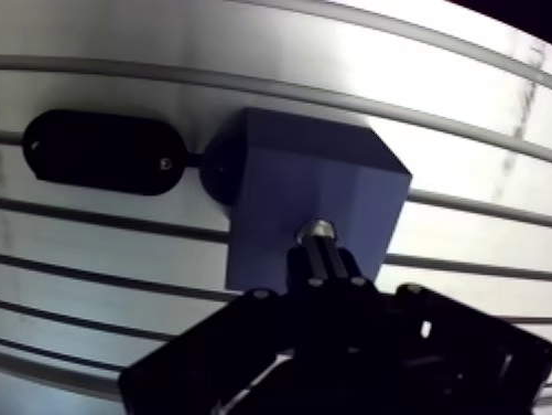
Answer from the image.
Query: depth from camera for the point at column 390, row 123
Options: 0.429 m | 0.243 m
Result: 0.243 m
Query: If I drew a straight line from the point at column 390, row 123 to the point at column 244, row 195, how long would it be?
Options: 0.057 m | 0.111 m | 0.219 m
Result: 0.111 m
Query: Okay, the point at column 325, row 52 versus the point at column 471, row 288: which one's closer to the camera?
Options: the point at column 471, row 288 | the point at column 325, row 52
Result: the point at column 325, row 52
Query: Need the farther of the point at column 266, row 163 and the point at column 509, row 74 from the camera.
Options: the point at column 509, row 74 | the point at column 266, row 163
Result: the point at column 509, row 74
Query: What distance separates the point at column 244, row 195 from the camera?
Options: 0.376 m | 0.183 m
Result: 0.183 m
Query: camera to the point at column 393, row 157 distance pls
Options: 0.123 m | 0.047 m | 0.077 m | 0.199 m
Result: 0.199 m
